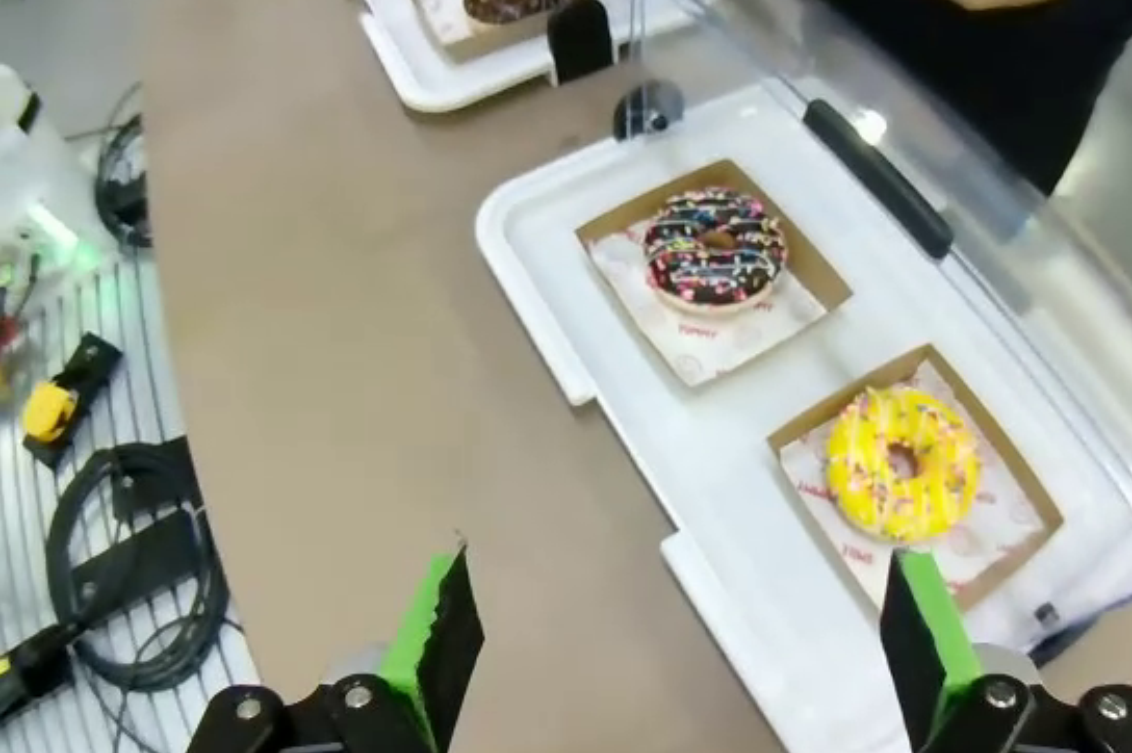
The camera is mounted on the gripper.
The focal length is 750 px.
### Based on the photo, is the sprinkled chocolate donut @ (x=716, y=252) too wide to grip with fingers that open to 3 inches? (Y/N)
Y

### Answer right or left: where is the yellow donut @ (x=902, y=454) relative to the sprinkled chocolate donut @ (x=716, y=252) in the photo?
Right

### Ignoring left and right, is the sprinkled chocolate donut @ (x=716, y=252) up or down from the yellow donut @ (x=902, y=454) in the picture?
Up

